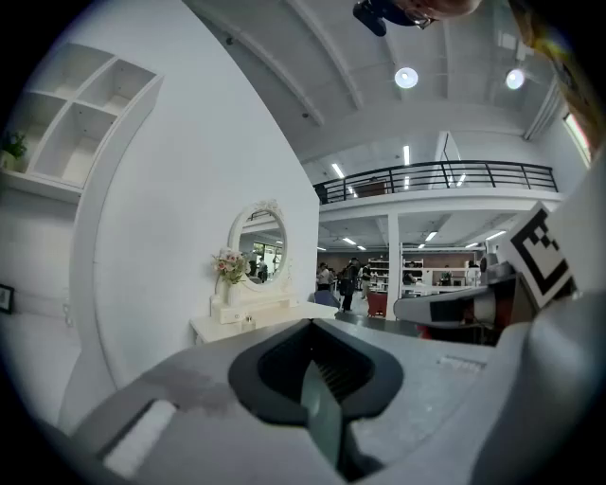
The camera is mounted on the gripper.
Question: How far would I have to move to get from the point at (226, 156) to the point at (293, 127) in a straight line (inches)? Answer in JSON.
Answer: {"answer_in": 171.8}

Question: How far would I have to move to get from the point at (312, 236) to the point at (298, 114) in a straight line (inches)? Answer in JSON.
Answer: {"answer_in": 166.7}

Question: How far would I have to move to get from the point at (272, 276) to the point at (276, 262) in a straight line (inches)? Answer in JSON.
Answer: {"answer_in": 4.8}

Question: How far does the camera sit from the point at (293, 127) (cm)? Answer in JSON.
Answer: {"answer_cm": 379.9}

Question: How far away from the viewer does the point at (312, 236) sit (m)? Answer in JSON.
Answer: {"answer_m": 1.733}

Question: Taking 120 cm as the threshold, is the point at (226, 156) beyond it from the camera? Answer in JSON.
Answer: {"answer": false}

